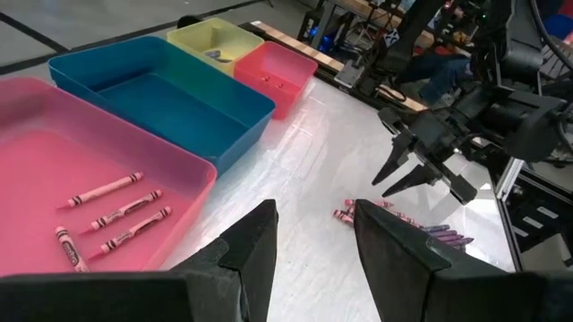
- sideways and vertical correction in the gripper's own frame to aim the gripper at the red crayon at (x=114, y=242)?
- 185 mm left / 117 mm down.
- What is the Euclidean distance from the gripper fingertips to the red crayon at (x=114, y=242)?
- 263 mm.
